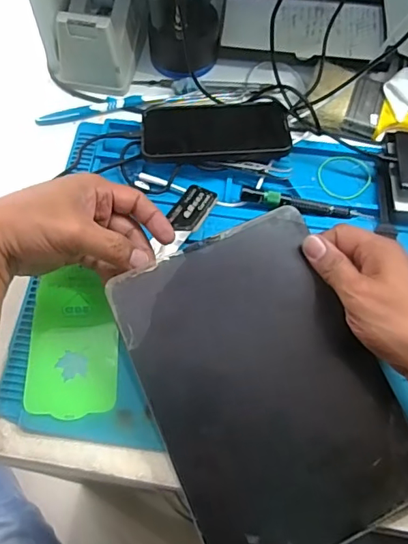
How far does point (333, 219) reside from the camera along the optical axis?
485 mm

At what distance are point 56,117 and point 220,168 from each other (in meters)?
0.195

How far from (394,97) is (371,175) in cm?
10.1

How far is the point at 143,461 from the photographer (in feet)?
1.316

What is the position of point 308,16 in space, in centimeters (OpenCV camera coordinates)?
(12.5, -30.9, 58.9)

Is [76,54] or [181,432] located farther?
[76,54]

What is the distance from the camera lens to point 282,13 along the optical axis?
1.946 feet

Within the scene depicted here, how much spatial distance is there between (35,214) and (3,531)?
1.723ft

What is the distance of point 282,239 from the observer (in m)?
0.418

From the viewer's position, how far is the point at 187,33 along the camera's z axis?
0.533m

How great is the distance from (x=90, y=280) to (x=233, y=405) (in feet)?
0.560

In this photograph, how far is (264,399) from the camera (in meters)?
0.396

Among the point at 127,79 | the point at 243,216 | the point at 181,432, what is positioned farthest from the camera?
the point at 127,79

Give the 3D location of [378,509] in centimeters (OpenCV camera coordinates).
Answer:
(12.8, 17.3, 38.2)

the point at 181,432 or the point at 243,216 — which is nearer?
the point at 181,432

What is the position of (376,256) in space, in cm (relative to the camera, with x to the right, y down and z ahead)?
(12.8, -1.2, 37.8)

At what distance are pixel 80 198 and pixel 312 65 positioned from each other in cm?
34.2

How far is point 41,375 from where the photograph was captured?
41.9 cm

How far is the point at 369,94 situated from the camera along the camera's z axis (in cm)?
54.6

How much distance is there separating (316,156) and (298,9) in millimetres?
205

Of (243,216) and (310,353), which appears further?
(243,216)

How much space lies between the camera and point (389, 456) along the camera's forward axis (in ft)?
1.288

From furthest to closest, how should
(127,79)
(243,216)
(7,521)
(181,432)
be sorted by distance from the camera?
(7,521)
(127,79)
(243,216)
(181,432)
